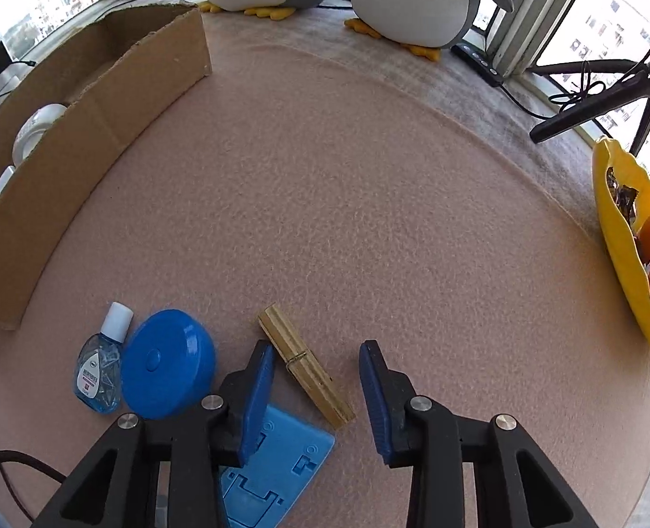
The estimated depth of the blue round case at (167, 363) from the camera is 95 millimeters.
In camera coordinates, the flat blue plastic stand at (277, 473) has a depth of 100 millimeters.
Measured in 3D, the distance from the small eye-drop bottle at (99, 370) to the wooden clothespin at (305, 365) is 97 millimeters.
The surface at (372, 102) has a depth from the camera of 182 millimeters.
Looking through the camera, the wooden clothespin at (305, 365) is about 116 millimeters away.
